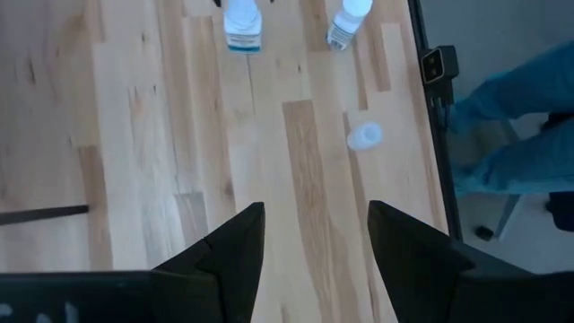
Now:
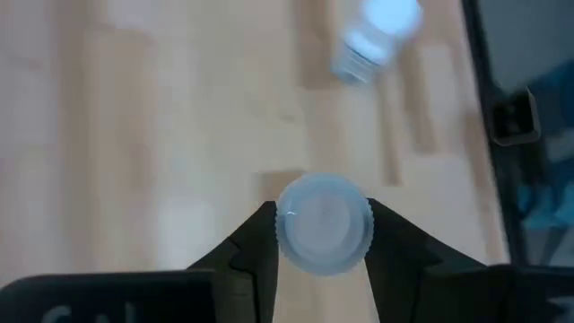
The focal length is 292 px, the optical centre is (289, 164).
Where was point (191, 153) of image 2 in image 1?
[241, 91]
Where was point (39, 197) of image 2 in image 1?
[154, 117]
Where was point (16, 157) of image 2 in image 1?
[139, 93]
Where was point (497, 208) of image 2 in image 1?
[428, 124]
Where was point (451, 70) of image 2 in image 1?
[400, 39]
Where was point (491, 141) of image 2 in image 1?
[424, 83]
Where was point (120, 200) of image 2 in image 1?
[201, 118]
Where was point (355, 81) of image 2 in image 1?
[338, 45]
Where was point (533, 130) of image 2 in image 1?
[442, 72]
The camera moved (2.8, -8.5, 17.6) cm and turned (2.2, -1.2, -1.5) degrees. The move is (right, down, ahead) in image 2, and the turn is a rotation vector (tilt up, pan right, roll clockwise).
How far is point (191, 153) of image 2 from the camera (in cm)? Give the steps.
Match in image 1: (241, 91)
Lens distortion: small
Without the rotation = (241, 91) rotated by (-2.2, 1.2, 1.5) degrees = (249, 102)
Disparity in x = 249 - 191 = 58 px
Pixels from centre = 249 - 289 = -40 px
Depth = (focal length * move right - pixels from centre * move ahead) / disparity = (292 * 2.8 - (-40) * 17.6) / 58 = (817.6 - (-704)) / 58 = 1521.6 / 58 = 26.2 cm
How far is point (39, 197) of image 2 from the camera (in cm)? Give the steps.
Match in image 1: (154, 117)
Lens distortion: small
Without the rotation = (154, 117) rotated by (-2.2, 1.2, 1.5) degrees = (163, 125)
Disparity in x = 163 - 39 = 124 px
Pixels from centre = 163 - 289 = -126 px
Depth = (focal length * move right - pixels from centre * move ahead) / disparity = (292 * 2.8 - (-126) * 17.6) / 124 = (817.6 - (-2217.6)) / 124 = 3035.2 / 124 = 24.5 cm
